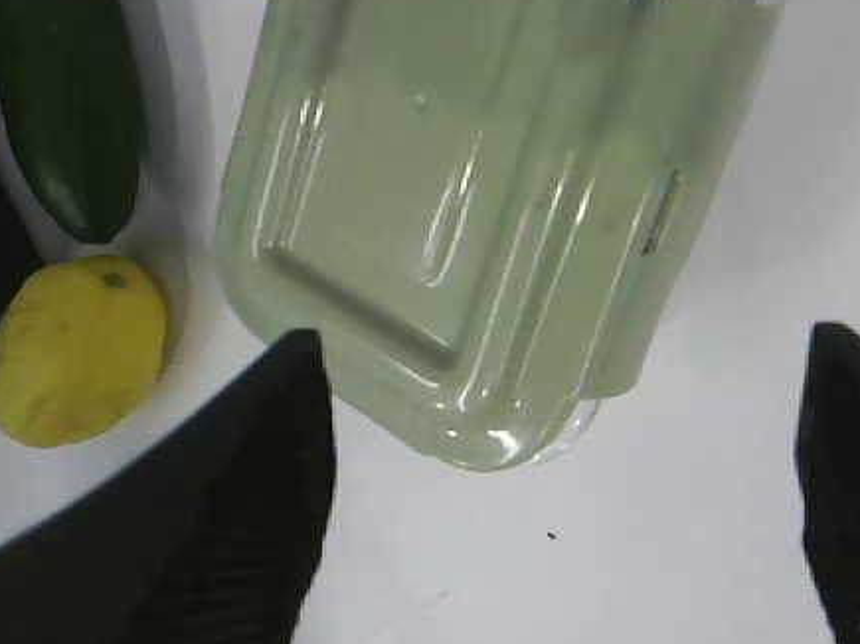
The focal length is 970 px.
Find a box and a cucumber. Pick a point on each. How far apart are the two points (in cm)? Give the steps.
Box: at (495, 97), depth ≈ 18.4 cm
Cucumber: at (40, 48), depth ≈ 28.7 cm
Offset in the image plane ≈ 14.3 cm
Depth offset = 28.7 − 18.4 = 10.3 cm
Straight-line distance = √(offset in the image plane² + depth offset²) = √(14.3² + 10.3²) = 17.6 cm
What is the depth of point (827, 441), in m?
0.108
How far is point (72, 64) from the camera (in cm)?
29.0
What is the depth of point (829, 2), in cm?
21.1
